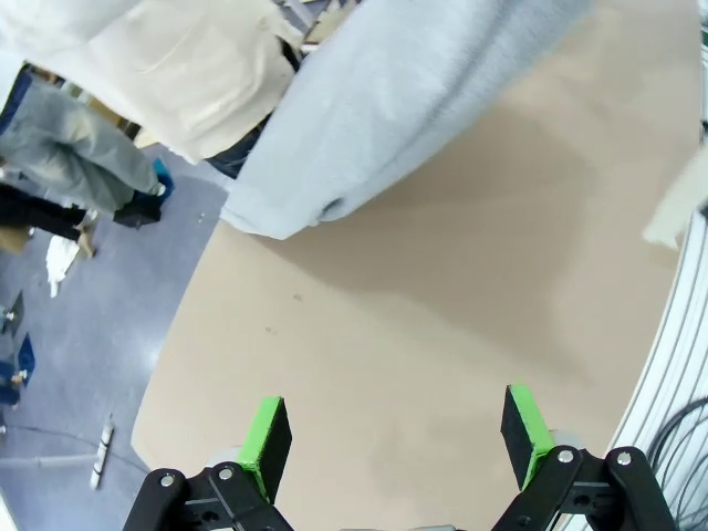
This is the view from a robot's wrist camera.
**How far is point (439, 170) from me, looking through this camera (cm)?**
45.5cm or so.

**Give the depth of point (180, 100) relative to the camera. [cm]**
Estimated at 52.0cm.

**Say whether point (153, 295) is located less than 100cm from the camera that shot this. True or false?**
False.

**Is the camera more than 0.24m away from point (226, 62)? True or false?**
True.

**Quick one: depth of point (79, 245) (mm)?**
Maybe 2064mm.

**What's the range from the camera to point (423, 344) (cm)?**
Depth: 42.0cm.

